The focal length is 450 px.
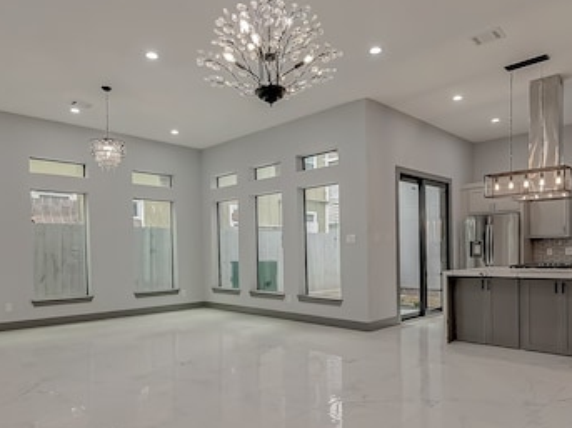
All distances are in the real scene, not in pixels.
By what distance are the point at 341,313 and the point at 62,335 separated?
13.7 ft

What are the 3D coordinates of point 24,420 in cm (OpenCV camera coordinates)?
(-191, 151, 312)

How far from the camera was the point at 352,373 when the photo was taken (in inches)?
165

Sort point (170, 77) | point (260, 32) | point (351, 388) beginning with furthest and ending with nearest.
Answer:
point (170, 77) → point (351, 388) → point (260, 32)

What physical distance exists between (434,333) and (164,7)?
5.15 metres

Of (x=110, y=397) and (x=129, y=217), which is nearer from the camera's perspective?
(x=110, y=397)

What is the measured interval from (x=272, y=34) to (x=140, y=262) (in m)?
6.53

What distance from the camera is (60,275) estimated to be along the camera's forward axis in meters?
7.60

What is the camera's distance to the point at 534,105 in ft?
19.8

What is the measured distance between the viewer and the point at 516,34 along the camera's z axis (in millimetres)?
4820

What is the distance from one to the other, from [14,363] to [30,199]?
3.35 meters

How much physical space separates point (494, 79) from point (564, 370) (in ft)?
12.3

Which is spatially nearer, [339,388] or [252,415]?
[252,415]

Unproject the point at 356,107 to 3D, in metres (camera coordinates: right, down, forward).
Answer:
(1.04, -1.54, 6.79)

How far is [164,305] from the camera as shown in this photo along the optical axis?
8791 mm

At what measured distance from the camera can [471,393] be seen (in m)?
3.55

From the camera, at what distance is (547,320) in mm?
4840

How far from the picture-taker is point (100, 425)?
9.82 feet

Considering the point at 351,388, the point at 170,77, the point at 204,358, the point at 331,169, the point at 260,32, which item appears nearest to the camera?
the point at 260,32

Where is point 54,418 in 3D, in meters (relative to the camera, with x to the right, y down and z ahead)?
(-1.70, 1.51, 3.14)

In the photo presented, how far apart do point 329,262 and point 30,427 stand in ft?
16.6

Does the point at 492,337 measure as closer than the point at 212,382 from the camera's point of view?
No

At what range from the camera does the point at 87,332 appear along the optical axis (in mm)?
6696
